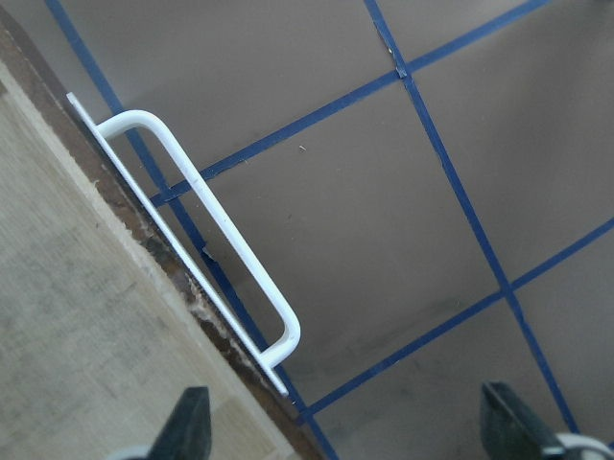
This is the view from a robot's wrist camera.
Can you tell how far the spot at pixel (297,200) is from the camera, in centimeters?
Around 39.9cm.
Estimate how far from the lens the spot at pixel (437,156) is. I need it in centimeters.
Around 41.6cm.
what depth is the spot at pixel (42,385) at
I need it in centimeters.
Around 26.3cm.
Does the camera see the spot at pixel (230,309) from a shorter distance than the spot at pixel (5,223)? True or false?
False.
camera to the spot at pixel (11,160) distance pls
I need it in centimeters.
Around 25.1cm.
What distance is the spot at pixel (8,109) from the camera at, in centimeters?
Around 24.8cm.
